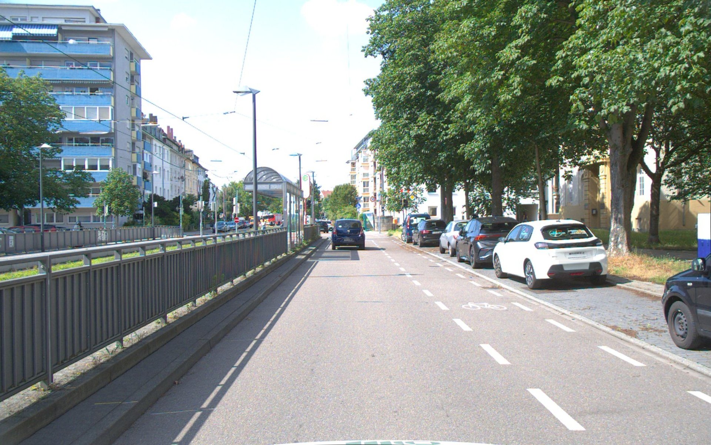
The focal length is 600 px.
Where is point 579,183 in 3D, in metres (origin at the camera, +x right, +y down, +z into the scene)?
(19.07, -3.00, 52.30)

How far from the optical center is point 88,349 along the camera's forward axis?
5089mm

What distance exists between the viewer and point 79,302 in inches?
192

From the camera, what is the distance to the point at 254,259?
1423 centimetres

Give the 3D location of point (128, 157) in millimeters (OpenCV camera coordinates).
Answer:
(-28483, -7216, 73152)

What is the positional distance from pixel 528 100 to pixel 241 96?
10.8m

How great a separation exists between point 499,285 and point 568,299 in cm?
313

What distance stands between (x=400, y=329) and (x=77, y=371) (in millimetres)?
4547

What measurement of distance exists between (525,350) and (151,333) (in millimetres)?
4329

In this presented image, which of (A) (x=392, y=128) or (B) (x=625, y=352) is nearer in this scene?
(B) (x=625, y=352)

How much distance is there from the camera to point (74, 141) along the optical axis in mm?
68063

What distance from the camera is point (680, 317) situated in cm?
737

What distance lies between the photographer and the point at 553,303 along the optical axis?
441 inches

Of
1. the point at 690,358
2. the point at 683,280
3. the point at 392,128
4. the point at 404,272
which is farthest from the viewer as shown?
the point at 392,128

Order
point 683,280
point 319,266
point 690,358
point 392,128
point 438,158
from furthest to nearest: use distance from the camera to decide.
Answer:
1. point 392,128
2. point 438,158
3. point 319,266
4. point 683,280
5. point 690,358

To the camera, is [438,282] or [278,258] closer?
[438,282]

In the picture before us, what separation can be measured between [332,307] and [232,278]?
7.25 feet

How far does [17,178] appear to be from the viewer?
42573 millimetres

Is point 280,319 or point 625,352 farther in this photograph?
point 280,319

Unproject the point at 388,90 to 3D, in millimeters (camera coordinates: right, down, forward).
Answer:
(1325, -6023, 29481)

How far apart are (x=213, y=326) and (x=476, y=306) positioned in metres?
5.02

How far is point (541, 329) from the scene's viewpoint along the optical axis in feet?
28.2

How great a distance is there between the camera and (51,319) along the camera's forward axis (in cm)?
448
